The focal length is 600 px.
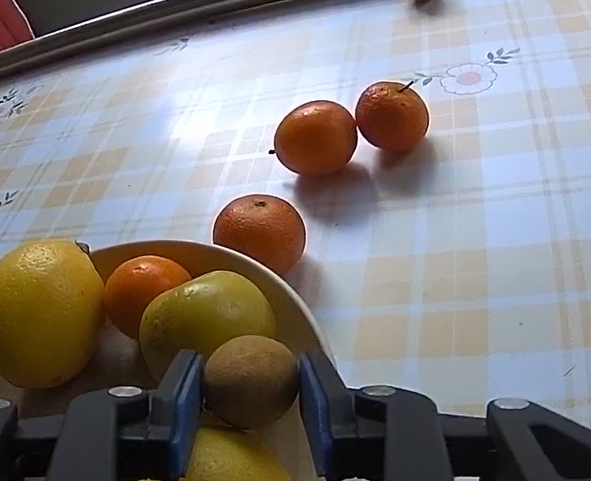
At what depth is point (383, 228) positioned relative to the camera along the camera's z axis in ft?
0.845

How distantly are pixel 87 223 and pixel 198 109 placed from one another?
105mm

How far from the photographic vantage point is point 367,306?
0.761ft

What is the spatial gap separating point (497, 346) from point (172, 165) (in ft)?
0.701

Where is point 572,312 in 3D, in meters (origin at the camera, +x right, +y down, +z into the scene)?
(0.099, 0.026, 0.199)

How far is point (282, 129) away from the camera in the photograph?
0.924 feet

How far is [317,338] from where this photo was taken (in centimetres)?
19.3

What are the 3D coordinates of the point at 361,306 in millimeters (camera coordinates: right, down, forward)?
(26, 26, 233)

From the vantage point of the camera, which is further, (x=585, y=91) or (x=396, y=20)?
(x=396, y=20)

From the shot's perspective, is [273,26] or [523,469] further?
[273,26]

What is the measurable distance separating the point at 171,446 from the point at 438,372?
131mm

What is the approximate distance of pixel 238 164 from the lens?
0.321 metres

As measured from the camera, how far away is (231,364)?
0.131 m

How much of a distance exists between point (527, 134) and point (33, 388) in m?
0.243

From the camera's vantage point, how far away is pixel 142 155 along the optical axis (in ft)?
1.180

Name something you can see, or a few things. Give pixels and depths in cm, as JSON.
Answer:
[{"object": "bowl", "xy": [300, 310], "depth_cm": 20.2}, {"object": "brown fruit", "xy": [251, 381], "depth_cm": 12.8}]

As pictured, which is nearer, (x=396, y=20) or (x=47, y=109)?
(x=396, y=20)

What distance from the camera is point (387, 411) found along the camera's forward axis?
94 mm
